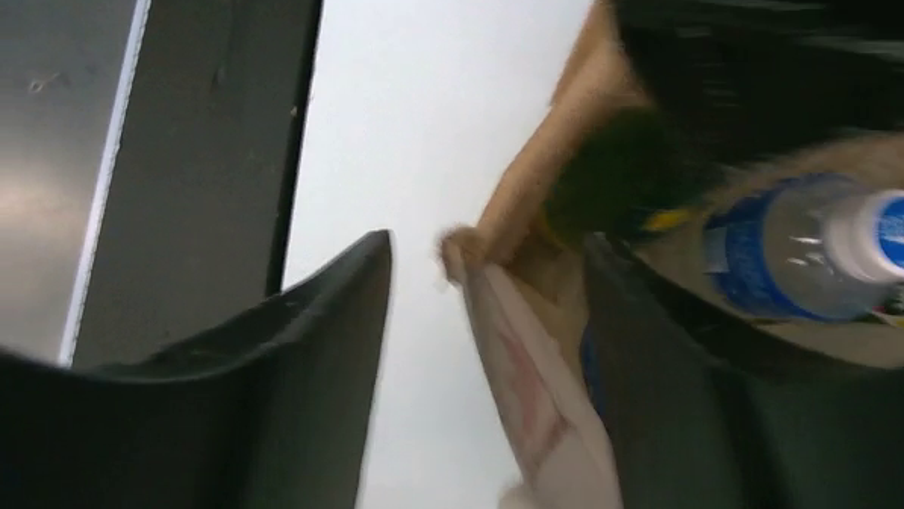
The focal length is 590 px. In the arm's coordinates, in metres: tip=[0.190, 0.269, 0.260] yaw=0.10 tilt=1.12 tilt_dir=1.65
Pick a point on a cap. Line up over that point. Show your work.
Cap: pixel (886, 237)
Where the gripper would land: (486, 244)
Gap right in the picture: about 0.134 m
Gap up in the picture: about 0.007 m
Picture right, in the arm's axes = (cos(yaw), sin(yaw)) = (cos(0.10), sin(0.10)) = (0.995, 0.100)
Picture up, in the arm's axes = (-sin(yaw), cos(yaw)) = (-0.100, 0.995)
Move = gap right * picture right + gap up * picture up = 0.134 * (0.995, 0.100) + 0.007 * (-0.100, 0.995) = (0.133, 0.020) m
Target = tip + move = (0.190, 0.269) + (0.133, 0.020) = (0.323, 0.289) m
Distance to move = sqrt(0.133^2 + 0.020^2) = 0.134 m
Already lined up (within 0.02 m)? 0.134 >= 0.02, so no
